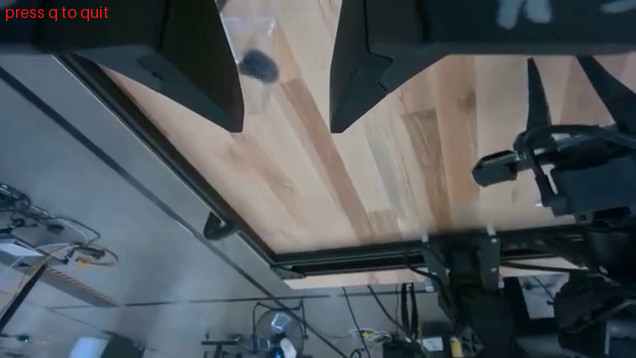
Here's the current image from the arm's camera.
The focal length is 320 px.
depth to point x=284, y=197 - 53.4 centimetres
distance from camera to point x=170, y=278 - 303.7 centimetres
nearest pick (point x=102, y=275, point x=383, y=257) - point x=383, y=257
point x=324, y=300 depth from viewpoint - 307.2 centimetres
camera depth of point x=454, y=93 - 35.7 centimetres
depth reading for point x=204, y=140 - 45.3 centimetres
